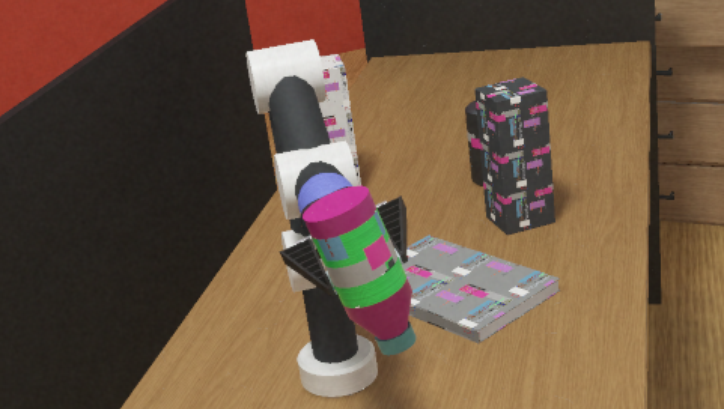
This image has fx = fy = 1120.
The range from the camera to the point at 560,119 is 191 cm.
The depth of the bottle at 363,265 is 82 cm.
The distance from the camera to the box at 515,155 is 149 cm.
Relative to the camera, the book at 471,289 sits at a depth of 137 cm.
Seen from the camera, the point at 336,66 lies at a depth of 164 cm.
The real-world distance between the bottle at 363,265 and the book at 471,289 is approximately 57 cm.
